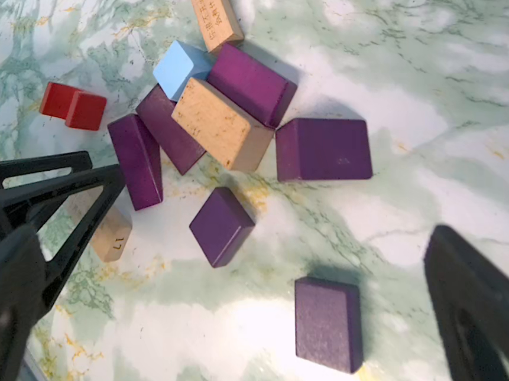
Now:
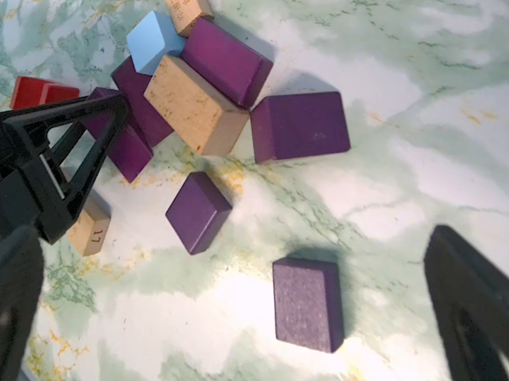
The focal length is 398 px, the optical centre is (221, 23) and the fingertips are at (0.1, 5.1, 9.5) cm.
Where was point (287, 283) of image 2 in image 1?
[309, 302]
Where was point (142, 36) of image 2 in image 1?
[169, 60]
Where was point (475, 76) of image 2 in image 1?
[500, 113]
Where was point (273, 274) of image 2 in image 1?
[295, 293]
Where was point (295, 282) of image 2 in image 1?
[317, 301]
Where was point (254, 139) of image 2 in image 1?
[278, 158]
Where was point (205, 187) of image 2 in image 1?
[229, 202]
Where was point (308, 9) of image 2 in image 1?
[338, 37]
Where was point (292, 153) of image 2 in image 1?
[316, 175]
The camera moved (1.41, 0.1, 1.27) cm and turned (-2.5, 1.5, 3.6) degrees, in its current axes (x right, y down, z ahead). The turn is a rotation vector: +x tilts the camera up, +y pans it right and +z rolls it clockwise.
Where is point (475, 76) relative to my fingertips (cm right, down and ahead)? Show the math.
In image 1: (500, 113)
Lens distortion: small
Without the rotation = (500, 113) rotated by (2.5, -1.5, -3.6) degrees = (487, 77)
Shift in x = 487 − 475 = 12 px
Pixels from centre = 487 − 221 = 266 px
Depth = (focal length × move right − pixels from centre × move ahead) ÷ shift = (398 × 1.41 − 266 × 1.27) ÷ 12 = (561.18 − 337.82) ÷ 12 = 223.36 ÷ 12 = 18.6 cm
Right of the camera ≈ 11.8 cm
Down from the camera ≈ 2.3 cm
From the fingertips = (right, down, depth) − fingertips = (11.8, 2.3, 18.6) − (0.1, 5.1, 9.5) = (11.7, -2.8, 9.1) cm
Between the fingers? no
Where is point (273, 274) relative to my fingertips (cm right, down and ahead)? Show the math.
In image 1: (295, 293)
Lens distortion: small
Without the rotation = (295, 293) rotated by (2.5, -1.5, -3.6) degrees = (298, 262)
Shift in x = 298 − 273 = 25 px
Pixels from centre = 298 − 221 = 77 px
Depth = (focal length × move right − pixels from centre × move ahead) ÷ shift = (398 × 1.41 − 77 × 1.27) ÷ 25 = (561.18 − 97.79) ÷ 25 = 463.39 ÷ 25 = 18.5 cm
Right of the camera ≈ 2.4 cm
Down from the camera ≈ 11.0 cm
From the fingertips = (right, down, depth) − fingertips = (2.4, 11.0, 18.5) − (0.1, 5.1, 9.5) = (2.3, 5.9, 9.0) cm
Between the fingers? no
